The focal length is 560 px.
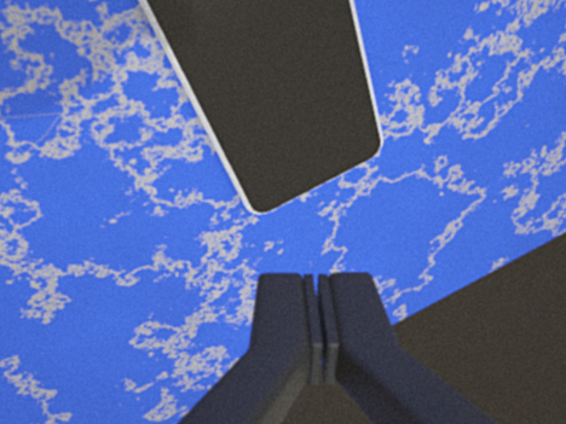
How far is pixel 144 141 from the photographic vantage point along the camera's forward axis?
0.707ft

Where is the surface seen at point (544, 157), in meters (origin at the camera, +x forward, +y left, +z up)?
(0.320, -0.145, 0.030)

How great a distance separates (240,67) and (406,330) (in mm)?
1817

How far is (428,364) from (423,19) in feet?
6.786

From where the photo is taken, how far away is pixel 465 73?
0.257 m

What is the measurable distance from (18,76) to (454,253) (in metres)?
0.263

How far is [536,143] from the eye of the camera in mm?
308

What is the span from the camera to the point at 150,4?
0.575 feet

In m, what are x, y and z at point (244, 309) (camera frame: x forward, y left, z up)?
(0.306, 0.021, -0.054)

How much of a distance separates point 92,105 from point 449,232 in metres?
0.218

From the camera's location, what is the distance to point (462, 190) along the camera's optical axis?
1.019 ft

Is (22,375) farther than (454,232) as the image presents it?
No

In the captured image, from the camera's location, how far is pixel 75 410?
0.307 m

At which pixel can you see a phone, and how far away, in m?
[259,44], 0.199 m

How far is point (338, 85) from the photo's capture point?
8.80 inches

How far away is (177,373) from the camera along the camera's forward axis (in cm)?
32.1
